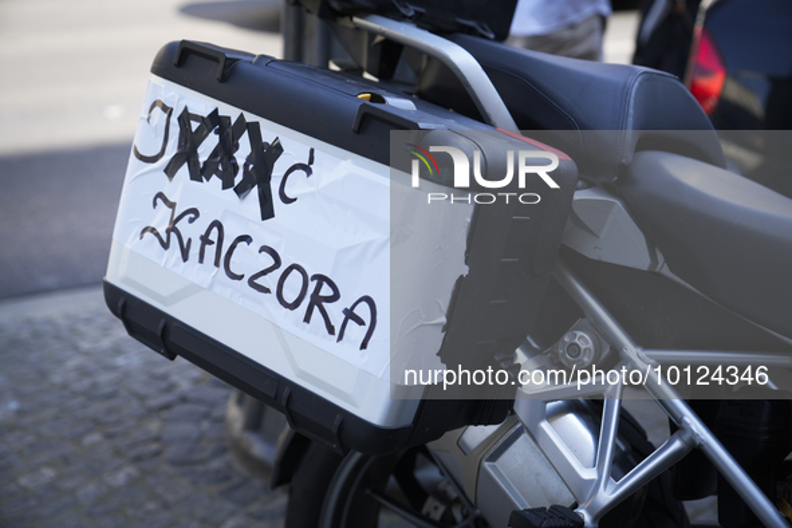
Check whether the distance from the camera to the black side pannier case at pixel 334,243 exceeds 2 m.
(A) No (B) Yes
(A) No
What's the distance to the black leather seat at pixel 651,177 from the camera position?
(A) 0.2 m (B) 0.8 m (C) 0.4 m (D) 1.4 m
(D) 1.4 m
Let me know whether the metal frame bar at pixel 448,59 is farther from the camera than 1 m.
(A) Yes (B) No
(A) Yes
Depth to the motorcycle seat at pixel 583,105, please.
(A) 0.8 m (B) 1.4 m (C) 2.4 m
(B) 1.4 m
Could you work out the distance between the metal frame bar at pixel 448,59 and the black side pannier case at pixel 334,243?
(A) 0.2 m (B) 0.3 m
(B) 0.3 m
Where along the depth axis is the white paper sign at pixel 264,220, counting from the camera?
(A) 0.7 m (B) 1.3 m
(B) 1.3 m
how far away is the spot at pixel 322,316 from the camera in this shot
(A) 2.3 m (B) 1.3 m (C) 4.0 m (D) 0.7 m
(B) 1.3 m
